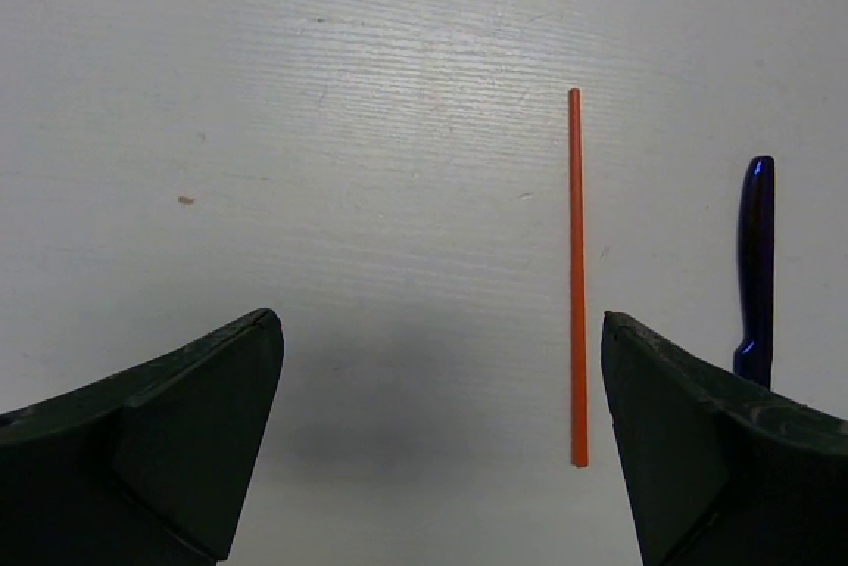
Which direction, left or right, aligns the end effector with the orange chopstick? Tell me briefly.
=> Should be right.
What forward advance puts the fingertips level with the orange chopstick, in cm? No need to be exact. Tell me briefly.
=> Looks like 11 cm.
